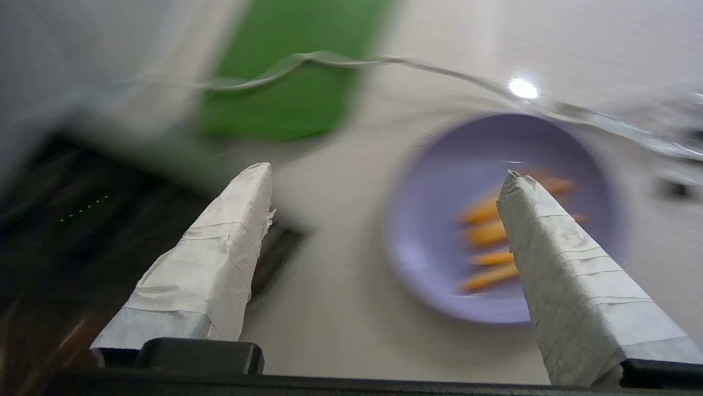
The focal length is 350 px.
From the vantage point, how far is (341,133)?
0.47m

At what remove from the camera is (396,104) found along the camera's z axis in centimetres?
45.0

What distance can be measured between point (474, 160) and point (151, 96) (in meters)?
0.59

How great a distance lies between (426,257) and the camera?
0.35 meters

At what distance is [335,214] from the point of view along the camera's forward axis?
0.43 meters

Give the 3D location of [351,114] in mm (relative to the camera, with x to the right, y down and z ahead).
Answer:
(-2, -112, 470)

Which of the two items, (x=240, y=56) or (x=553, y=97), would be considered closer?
(x=553, y=97)

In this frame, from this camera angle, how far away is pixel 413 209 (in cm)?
37.1

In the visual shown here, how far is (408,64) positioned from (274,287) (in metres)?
0.33

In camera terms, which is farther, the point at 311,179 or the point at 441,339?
the point at 311,179

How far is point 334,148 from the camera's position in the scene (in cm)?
46.3

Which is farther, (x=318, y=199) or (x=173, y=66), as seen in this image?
(x=173, y=66)

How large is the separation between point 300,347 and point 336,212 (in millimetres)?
158

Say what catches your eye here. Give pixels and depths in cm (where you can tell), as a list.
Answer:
- green tray (299, 75): 52.6 cm
- thin cable (440, 68)

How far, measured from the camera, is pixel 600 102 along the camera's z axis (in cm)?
35.2

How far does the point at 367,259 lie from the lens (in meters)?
0.39

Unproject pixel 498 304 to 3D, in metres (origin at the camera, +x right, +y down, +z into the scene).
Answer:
(0.129, 0.094, 0.311)

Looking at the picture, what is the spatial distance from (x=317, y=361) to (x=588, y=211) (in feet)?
0.99
